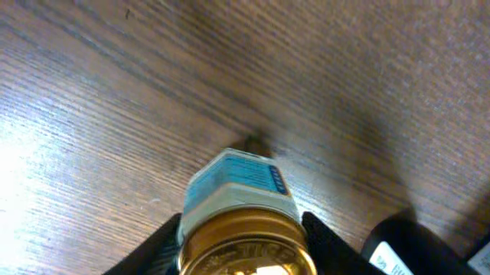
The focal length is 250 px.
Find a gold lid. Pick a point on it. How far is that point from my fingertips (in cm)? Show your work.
Where the fingertips would meet: pixel (243, 225), depth ≈ 9.5 cm
Gold lid: pixel (247, 243), depth ≈ 6.3 cm
Forward = object depth - fingertip depth = 6.3 - 9.5 = -3.2 cm
Right of the fingertips ≈ 0.1 cm
Down from the fingertips ≈ -0.7 cm
Total distance = √(forward² + right² + down²) = √((-3.2)² + 0.1² + (-0.7)²) = 3.3 cm
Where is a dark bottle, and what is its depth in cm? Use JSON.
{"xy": [403, 249], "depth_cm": 11.4}
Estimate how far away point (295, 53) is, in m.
0.098
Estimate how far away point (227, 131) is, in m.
0.107
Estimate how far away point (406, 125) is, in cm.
11.2
